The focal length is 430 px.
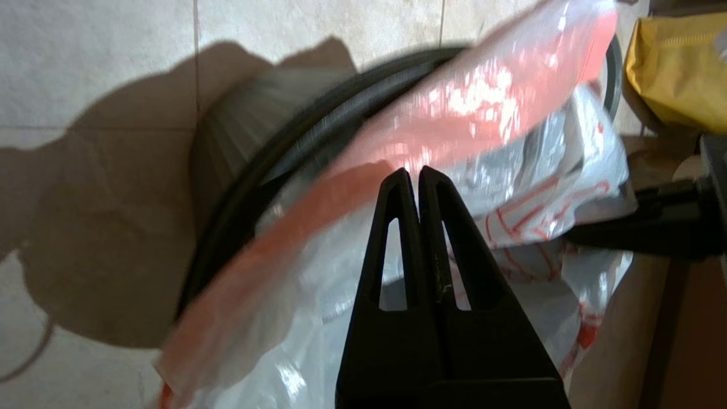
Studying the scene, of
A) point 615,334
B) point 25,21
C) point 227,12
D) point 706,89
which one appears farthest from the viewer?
point 615,334

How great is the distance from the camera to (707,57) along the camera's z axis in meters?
0.69

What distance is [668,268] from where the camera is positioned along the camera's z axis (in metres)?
1.05

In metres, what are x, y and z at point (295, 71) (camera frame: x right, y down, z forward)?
(-0.074, -0.144, 0.460)

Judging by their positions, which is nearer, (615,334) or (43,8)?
(43,8)

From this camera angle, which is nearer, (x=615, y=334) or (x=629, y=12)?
(x=629, y=12)

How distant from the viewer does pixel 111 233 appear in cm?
40.6

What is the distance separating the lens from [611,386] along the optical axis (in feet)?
3.35

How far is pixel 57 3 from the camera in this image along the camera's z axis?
0.35m

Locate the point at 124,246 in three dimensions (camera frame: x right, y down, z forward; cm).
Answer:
(-23.1, 4.0, 41.4)

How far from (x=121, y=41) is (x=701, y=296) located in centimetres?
125.5

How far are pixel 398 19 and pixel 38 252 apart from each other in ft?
1.47

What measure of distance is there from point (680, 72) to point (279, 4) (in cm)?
71.1

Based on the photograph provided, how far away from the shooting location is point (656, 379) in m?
1.08

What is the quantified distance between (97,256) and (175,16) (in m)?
0.24

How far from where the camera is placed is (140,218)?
0.42 m

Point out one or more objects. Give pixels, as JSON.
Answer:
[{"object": "full trash bag", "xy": [481, 103]}, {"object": "round black plastic bin", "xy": [251, 156]}]

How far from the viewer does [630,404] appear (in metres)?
1.10
